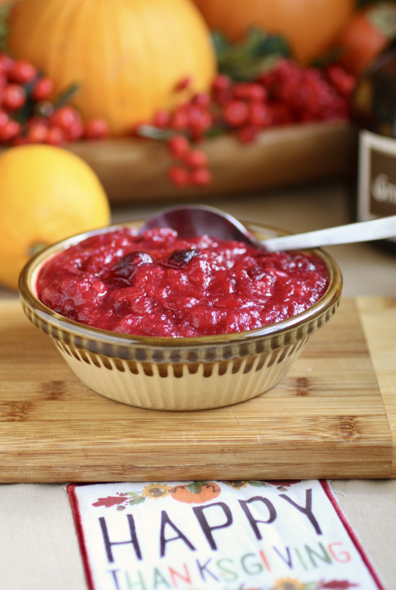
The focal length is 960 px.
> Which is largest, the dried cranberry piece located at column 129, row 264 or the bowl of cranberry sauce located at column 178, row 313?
the bowl of cranberry sauce
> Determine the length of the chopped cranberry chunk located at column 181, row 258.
1.8 centimeters
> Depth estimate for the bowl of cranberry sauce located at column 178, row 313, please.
44.4 centimeters
